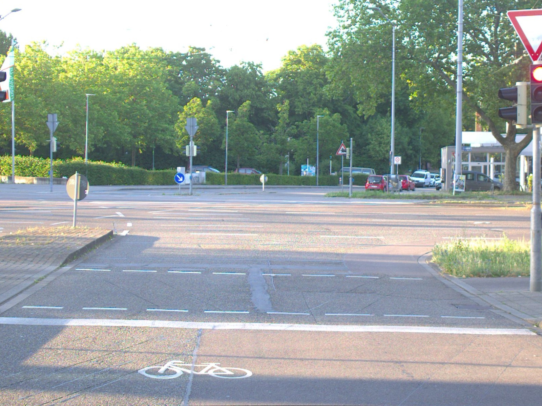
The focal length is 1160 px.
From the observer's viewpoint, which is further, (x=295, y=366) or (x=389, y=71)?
(x=389, y=71)

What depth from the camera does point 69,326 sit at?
37.7ft

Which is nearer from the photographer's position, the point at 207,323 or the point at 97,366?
the point at 97,366

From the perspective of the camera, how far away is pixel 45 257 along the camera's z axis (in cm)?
1837

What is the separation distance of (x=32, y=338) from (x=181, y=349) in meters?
1.43

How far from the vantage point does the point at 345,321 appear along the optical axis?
1248 cm

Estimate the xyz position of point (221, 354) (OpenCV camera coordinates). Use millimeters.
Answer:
(-434, 1306, 10082)

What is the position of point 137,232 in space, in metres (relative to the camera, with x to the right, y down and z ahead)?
(-3.04, 0.66, 26.35)

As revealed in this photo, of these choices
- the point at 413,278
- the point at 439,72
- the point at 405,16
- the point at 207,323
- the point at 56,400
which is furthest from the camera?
the point at 439,72

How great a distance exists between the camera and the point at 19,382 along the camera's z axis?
8.42 m

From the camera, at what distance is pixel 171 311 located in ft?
42.7

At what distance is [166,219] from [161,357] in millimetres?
21658

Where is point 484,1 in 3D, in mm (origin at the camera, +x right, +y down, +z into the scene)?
(13947, -13133, 75881)

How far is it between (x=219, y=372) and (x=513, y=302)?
6.81 metres

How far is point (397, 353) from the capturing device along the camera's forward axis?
10.2 m

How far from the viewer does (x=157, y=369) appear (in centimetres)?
908

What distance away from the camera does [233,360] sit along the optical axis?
9.61m

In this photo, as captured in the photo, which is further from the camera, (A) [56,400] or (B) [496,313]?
(B) [496,313]

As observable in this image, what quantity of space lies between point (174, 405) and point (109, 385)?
0.83 m

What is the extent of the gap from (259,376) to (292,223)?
2142 cm

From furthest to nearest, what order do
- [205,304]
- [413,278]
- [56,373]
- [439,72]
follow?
1. [439,72]
2. [413,278]
3. [205,304]
4. [56,373]

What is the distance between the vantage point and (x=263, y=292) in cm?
1518

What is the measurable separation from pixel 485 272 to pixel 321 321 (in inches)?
260
